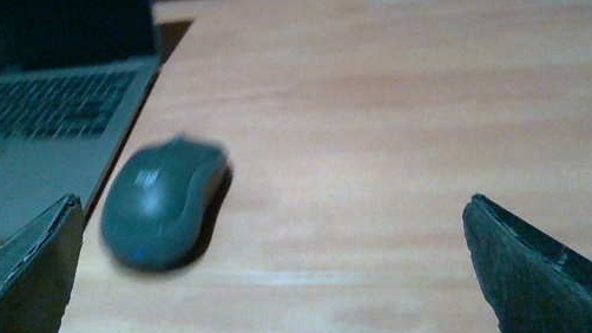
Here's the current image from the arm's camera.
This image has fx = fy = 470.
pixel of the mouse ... column 164, row 201
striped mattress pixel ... no striped mattress in this image
